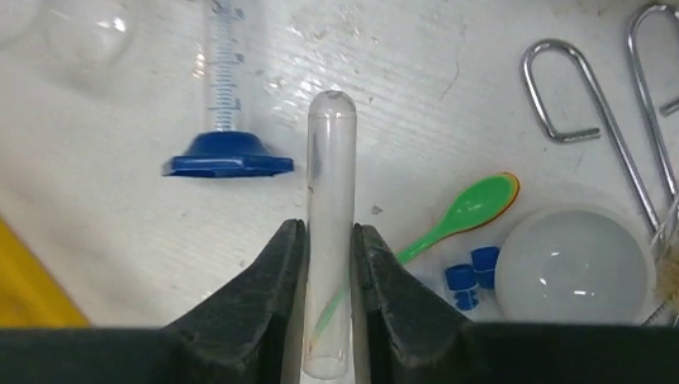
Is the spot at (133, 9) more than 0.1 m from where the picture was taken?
yes
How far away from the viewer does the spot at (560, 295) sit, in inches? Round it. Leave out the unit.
9
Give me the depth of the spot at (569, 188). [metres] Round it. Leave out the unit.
0.25
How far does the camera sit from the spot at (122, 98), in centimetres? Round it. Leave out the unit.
27
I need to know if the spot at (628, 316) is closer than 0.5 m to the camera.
yes
